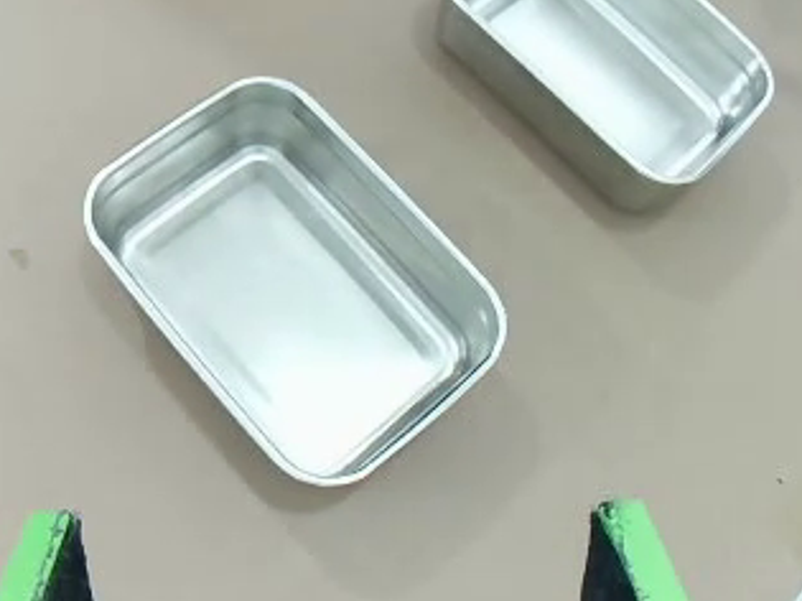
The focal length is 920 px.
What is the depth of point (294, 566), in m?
0.42
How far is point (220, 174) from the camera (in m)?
0.49
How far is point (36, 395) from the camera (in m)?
0.44
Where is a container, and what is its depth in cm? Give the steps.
Pixel: (327, 311)
Opposite edges: (165, 126), (425, 423)
Span in the image = √((425 − 165)² + (423 − 126)²) = 395 px
True span ≈ 18.9 cm
Depth = focal length × true span / span in the image = 920 × 18.9 / 395 = 44.0 cm
